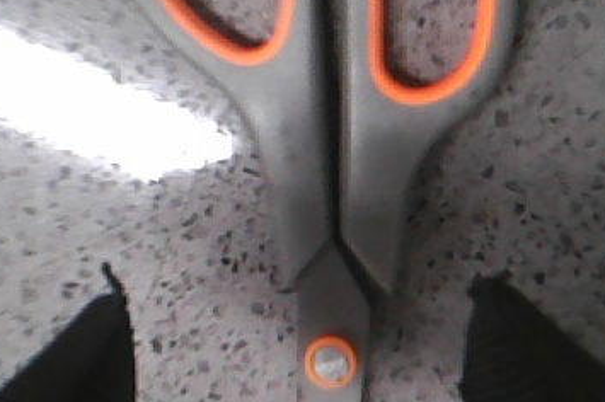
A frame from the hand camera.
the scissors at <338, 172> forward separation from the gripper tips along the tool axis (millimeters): 56
